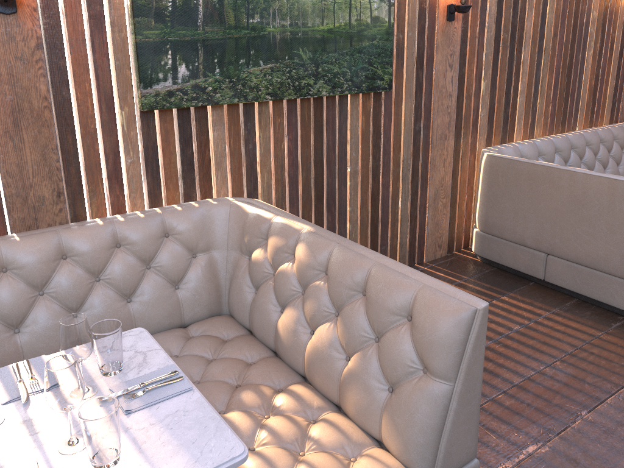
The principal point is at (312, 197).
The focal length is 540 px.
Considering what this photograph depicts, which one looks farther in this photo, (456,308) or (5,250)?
(5,250)

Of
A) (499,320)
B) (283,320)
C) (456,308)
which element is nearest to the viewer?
(456,308)

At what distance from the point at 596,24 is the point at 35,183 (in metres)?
4.76

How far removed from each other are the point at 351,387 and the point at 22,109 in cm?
183

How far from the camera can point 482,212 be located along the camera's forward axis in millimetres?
4083

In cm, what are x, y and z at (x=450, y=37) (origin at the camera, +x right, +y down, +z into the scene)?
(98, -113, 381)

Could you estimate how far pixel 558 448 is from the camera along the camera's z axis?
2.28m

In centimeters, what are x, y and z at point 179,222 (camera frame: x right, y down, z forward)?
(-67, 12, 271)

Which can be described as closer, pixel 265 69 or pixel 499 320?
pixel 265 69

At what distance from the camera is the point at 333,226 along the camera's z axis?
3582mm

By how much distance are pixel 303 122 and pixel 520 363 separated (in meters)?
1.82

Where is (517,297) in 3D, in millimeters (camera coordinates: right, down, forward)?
(1379, 671, 3614)

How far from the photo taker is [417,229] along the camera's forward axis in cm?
410

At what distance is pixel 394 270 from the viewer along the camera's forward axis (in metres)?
1.98

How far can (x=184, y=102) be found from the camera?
2.74 metres

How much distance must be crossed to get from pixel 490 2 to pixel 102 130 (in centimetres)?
294

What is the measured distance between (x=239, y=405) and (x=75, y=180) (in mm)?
1321

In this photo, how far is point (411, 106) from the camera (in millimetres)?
3753

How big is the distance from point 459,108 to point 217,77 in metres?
2.02

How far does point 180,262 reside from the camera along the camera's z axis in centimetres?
269

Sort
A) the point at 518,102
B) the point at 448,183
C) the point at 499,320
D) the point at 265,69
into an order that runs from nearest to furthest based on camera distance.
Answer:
1. the point at 265,69
2. the point at 499,320
3. the point at 448,183
4. the point at 518,102

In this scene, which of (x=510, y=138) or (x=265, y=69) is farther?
(x=510, y=138)

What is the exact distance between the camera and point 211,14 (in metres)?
2.71
